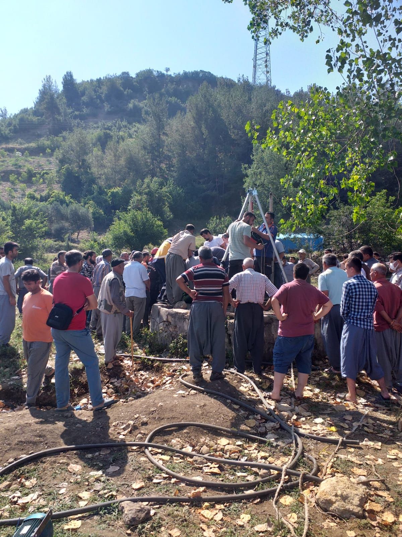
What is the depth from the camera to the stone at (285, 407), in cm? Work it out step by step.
Opposite edges: (276, 406), (294, 408)
Actual span parallel to the image plane ≈ 23.3 cm
Apparent span = √((294 − 276)² + (408 − 406)²) = 18 px
Focal length ≈ 410 px
Depth = focal length × actual span ÷ apparent span = 410 × 23.3 ÷ 18 = 530.7 cm
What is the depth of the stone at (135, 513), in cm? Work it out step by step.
Opposite edges: (119, 508), (150, 508)
Actual span parallel to the image plane ≈ 25.6 cm
Apparent span = 150 − 119 = 31 px
Depth = focal length × actual span ÷ apparent span = 410 × 25.6 ÷ 31 = 338.6 cm
